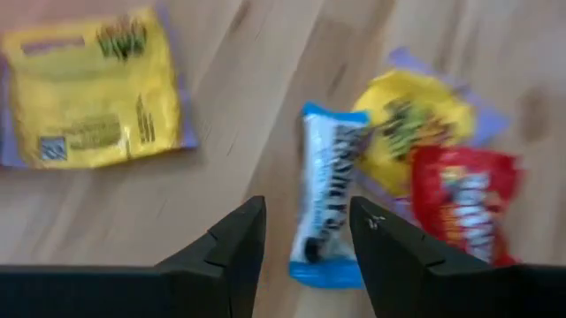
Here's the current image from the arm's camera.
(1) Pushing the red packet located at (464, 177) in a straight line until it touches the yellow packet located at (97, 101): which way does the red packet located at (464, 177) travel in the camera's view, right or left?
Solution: left
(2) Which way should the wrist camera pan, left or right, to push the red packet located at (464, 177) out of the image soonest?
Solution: left
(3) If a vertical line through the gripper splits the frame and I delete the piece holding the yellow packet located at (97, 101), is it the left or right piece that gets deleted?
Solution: left
